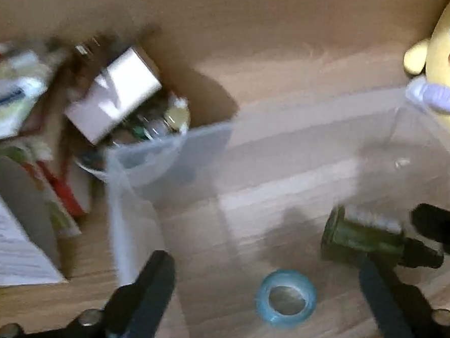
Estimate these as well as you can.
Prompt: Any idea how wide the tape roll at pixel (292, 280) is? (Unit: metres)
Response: Roughly 0.039 m.

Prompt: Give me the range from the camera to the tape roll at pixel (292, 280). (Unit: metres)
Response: Roughly 0.197 m.

